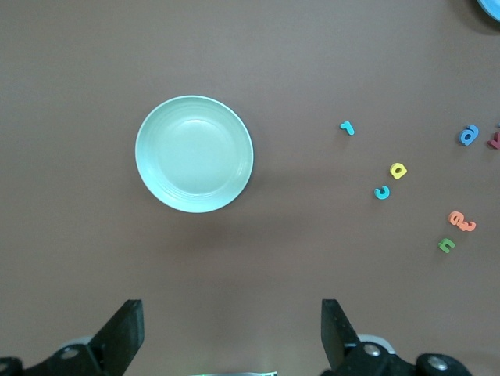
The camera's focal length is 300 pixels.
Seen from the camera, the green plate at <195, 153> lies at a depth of 52.7 cm.
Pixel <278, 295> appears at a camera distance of 60.2 cm.
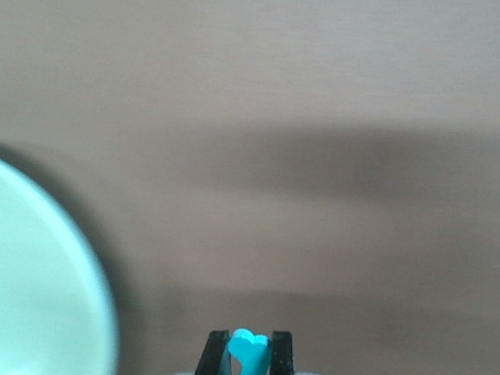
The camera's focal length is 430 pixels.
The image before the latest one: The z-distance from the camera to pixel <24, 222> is 55.7 cm.
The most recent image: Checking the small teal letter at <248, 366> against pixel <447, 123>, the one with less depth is the small teal letter at <248, 366>.
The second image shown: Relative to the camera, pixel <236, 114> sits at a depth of 19.4 cm.
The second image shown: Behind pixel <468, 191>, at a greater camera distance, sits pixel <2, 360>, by 7.9 cm.
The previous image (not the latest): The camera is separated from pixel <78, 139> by 52.2 cm.
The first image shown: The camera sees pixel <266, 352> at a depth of 63.5 cm.
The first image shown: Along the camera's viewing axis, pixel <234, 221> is 56.3 cm out.
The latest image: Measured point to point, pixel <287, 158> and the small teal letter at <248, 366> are 9.0 cm apart.
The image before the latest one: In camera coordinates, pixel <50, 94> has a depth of 50.3 cm.
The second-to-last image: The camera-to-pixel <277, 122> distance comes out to 52.0 cm.
